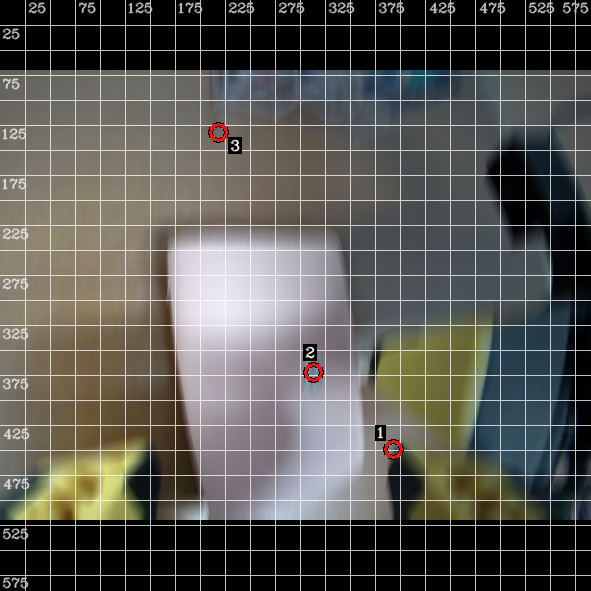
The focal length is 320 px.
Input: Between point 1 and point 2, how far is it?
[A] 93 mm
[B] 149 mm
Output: [A]
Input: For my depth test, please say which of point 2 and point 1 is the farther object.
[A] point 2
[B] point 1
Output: [B]
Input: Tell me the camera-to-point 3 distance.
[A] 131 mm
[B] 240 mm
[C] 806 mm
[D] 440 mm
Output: [A]
